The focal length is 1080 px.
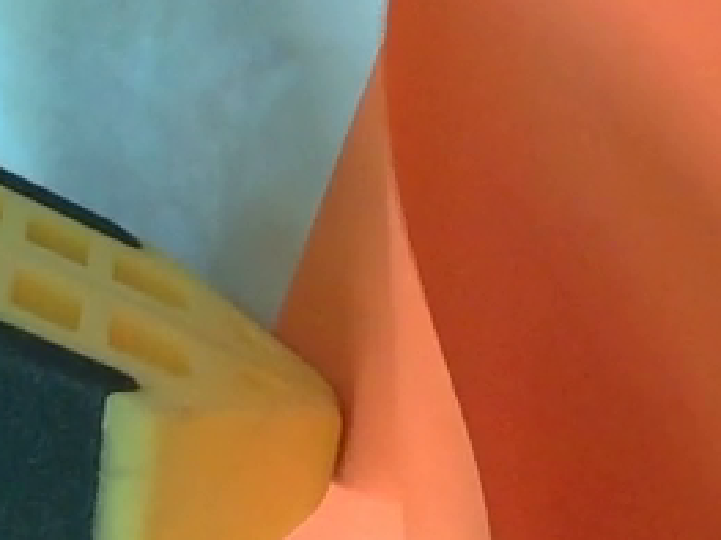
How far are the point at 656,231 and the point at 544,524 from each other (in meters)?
0.036

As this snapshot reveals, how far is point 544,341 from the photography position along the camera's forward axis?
115 millimetres

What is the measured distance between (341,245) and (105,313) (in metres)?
0.031

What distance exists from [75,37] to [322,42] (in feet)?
0.187

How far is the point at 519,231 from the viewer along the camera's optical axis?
0.115 m

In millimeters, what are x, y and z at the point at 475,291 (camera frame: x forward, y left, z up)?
(120, -13, -2)

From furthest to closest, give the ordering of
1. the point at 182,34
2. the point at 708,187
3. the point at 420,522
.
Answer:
the point at 182,34 > the point at 420,522 > the point at 708,187

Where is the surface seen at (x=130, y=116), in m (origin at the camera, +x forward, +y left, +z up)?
(0.166, 0.034, 0.023)

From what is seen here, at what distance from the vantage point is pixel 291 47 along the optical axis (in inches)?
5.44

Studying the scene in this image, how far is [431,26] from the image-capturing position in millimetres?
120

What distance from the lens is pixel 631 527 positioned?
0.360 ft

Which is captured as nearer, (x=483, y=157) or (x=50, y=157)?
(x=483, y=157)

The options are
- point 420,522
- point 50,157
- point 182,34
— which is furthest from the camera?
point 50,157

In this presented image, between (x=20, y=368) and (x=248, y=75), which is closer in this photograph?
(x=20, y=368)

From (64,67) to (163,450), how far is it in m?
0.091

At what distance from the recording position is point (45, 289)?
116 millimetres

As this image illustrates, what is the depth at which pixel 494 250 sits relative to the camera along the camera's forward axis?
0.118m

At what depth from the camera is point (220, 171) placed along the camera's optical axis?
0.498 feet

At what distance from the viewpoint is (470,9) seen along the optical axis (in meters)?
0.116

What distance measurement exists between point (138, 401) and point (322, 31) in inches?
2.09

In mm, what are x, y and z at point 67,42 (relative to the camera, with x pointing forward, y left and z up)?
(177, 45, 36)

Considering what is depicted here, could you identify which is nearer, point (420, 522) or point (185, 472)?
point (185, 472)

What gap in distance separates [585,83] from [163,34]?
73mm
